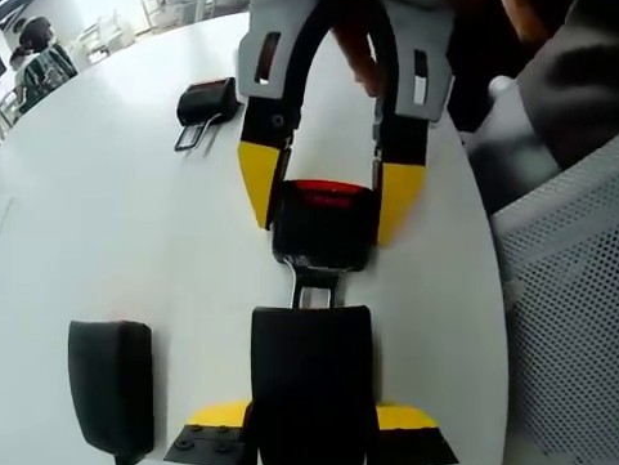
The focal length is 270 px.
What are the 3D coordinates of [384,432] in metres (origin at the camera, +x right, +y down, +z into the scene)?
(0.025, 0.065, 0.070)

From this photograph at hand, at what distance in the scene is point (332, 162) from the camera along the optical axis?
18.0 centimetres

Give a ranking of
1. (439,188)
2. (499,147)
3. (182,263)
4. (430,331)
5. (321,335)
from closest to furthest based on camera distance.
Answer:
(321,335) → (430,331) → (182,263) → (439,188) → (499,147)

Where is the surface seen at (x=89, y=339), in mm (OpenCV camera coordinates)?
(-116, 51, 100)

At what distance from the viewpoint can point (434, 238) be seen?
153mm

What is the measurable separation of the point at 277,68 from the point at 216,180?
0.299 ft

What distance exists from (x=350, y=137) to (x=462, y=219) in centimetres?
9.8

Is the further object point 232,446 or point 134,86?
point 134,86

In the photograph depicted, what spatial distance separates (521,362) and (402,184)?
5.50 inches

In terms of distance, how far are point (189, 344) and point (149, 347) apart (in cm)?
2.5

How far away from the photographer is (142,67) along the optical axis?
302 mm

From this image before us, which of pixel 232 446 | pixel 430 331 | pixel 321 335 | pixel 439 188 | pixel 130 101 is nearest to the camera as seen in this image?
pixel 232 446

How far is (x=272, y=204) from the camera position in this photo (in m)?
0.145

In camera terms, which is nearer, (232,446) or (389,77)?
(232,446)

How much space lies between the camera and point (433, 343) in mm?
124

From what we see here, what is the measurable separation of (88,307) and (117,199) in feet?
0.285

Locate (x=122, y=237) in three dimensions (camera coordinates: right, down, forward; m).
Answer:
(-0.132, -0.001, 0.161)

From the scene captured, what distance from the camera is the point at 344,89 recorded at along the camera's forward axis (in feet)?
0.737

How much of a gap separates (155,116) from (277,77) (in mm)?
183

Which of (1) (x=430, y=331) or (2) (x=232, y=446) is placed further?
(1) (x=430, y=331)

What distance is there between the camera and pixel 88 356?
0.096m

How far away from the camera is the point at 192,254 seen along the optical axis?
5.99 inches

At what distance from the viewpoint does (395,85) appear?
107 millimetres
